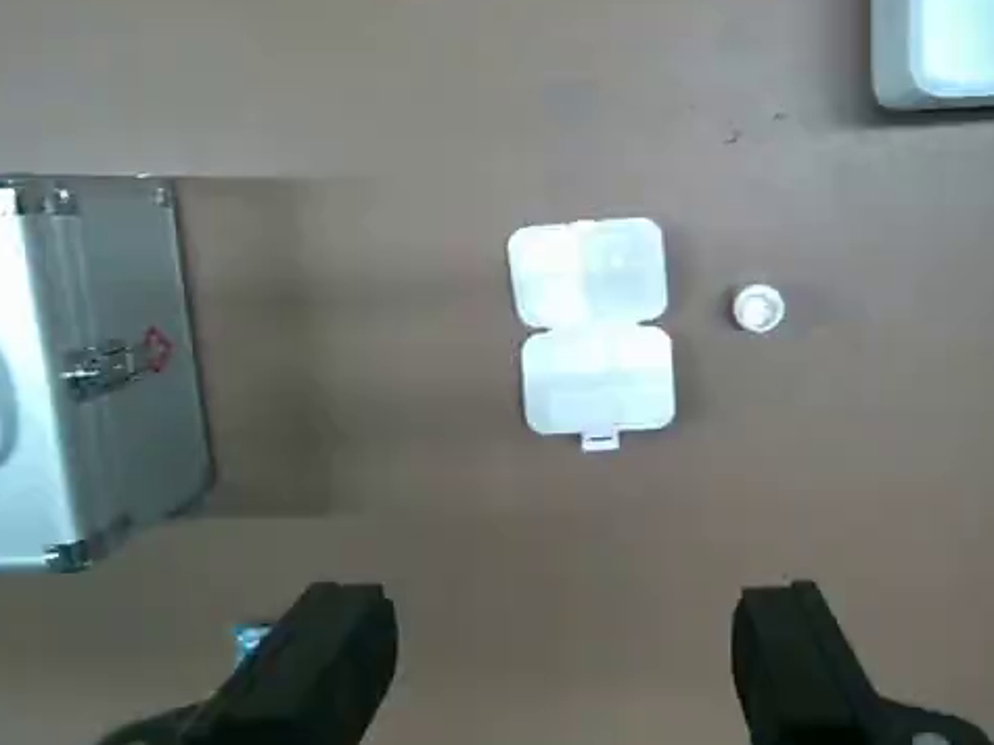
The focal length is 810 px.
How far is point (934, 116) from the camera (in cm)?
56.2
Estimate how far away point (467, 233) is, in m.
0.60
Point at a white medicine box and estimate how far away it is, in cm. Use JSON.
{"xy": [591, 329], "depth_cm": 59.6}
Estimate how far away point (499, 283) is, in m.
0.61
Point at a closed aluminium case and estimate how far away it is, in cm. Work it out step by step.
Location: (49, 369)
Endpoints: (77, 176), (77, 568)
Apparent size = 568 - 176 = 392 px
Real size ≈ 24.7 cm
Depth = focal length × real size / apparent size = 810 × 24.7 / 392 = 51.0 cm
